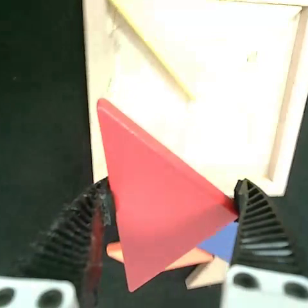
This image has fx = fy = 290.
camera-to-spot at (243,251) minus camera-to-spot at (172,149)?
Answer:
-0.091 metres
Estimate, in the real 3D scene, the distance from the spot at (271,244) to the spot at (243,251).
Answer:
0.009 metres
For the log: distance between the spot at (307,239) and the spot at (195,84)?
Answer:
0.158 metres
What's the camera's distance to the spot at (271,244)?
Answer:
0.091 metres
